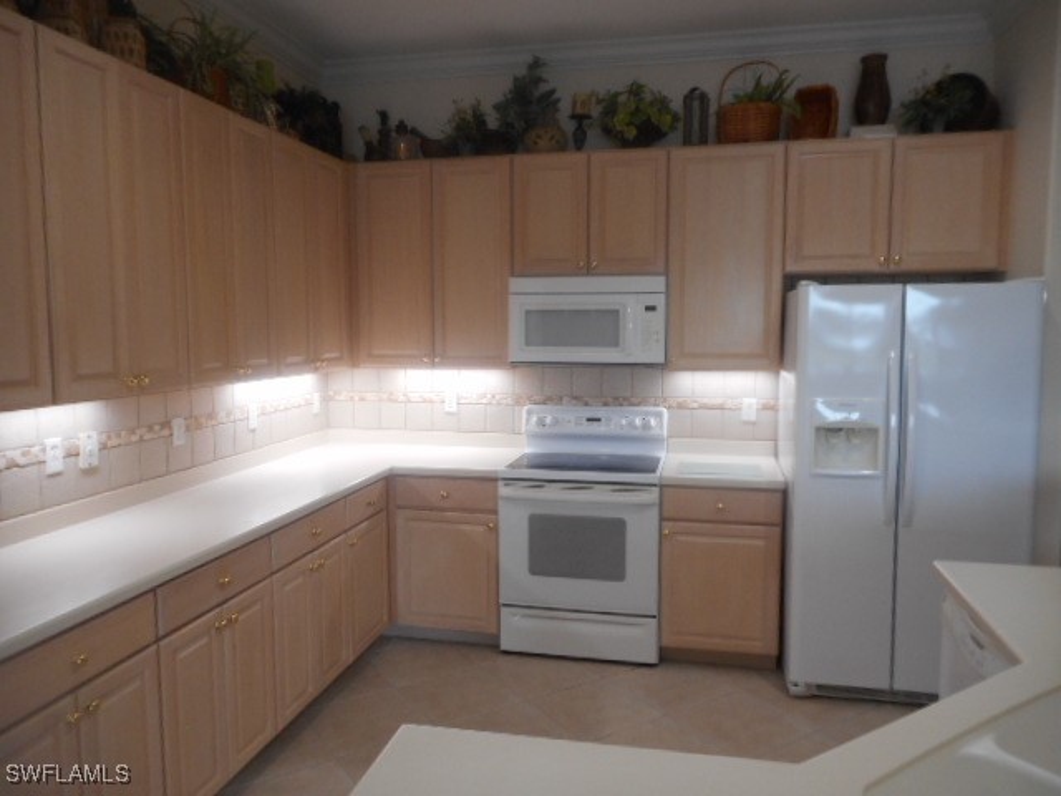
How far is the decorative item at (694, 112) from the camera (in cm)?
373.6
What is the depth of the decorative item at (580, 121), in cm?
386.8
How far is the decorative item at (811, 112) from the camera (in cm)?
365.9
